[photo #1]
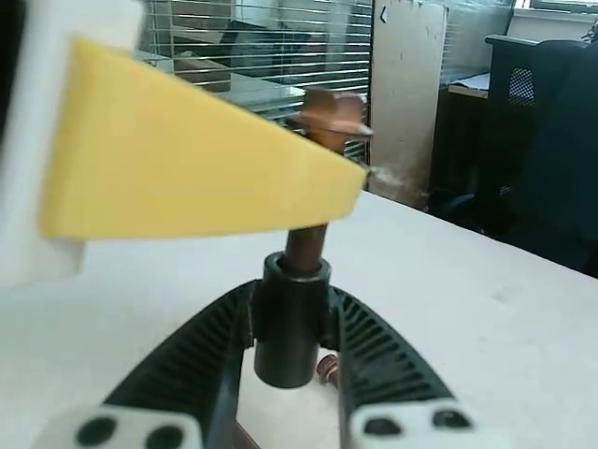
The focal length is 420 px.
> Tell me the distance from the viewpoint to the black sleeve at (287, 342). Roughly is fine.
Its depth is about 12 cm.
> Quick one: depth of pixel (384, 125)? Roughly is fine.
142 cm from the camera.
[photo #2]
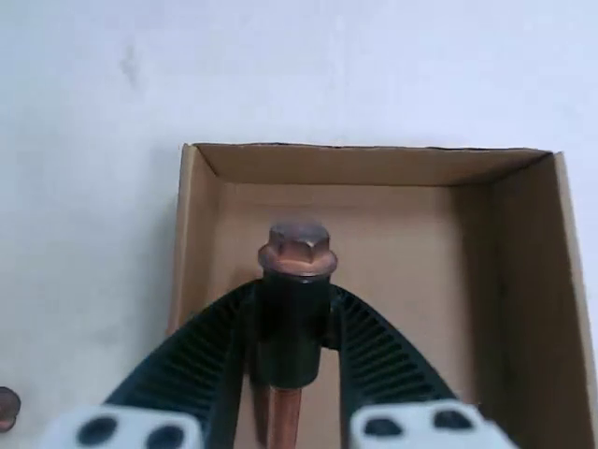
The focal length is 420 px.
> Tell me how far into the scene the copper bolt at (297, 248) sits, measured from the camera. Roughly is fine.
About 11 cm from the camera.
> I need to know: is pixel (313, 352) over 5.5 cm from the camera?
Yep.
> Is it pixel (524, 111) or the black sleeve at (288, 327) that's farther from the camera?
Pixel (524, 111), it's more distant.
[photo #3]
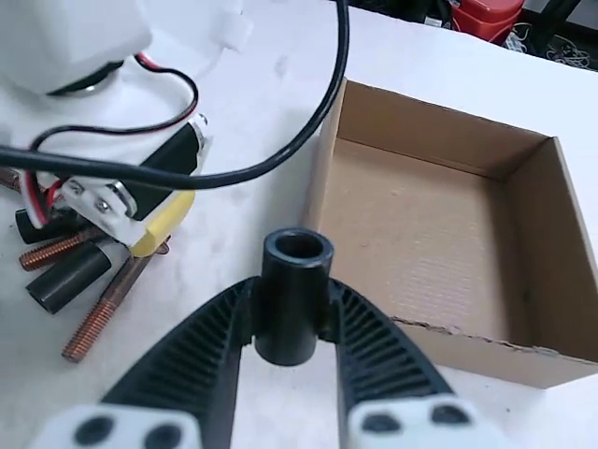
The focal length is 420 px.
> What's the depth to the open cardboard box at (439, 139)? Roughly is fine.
About 28 cm.
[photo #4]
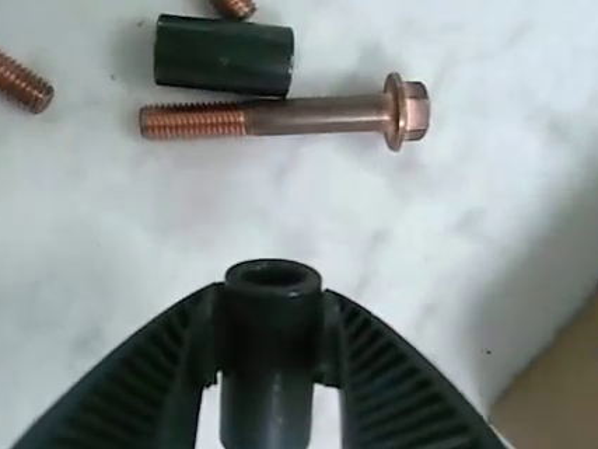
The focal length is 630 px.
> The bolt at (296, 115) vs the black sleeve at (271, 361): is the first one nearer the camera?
Nope.
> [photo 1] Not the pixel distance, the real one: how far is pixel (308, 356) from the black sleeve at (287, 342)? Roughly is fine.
Roughly 1 cm.
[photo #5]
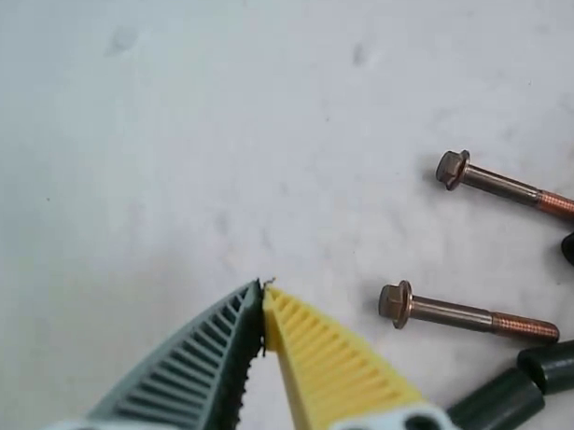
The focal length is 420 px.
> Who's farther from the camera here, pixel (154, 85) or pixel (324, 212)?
I think pixel (154, 85).
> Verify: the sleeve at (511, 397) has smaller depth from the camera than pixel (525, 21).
Yep.
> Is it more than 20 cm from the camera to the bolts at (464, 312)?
Nope.
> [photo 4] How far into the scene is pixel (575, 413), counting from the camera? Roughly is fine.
The camera is 15 cm from pixel (575, 413).
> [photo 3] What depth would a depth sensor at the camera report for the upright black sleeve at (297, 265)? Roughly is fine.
About 11 cm.
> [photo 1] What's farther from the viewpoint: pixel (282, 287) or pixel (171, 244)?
Looks like pixel (171, 244).
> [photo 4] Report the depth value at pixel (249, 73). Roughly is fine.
The camera is 15 cm from pixel (249, 73).
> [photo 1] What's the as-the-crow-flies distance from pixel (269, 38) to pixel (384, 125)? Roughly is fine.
About 53 cm apart.
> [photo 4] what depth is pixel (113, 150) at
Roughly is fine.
Depth: 16 cm.
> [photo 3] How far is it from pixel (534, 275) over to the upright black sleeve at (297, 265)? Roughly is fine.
Around 20 cm, point to point.
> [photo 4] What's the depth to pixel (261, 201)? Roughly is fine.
Approximately 17 cm.
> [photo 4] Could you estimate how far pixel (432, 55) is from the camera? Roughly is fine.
Pixel (432, 55) sits about 17 cm away.
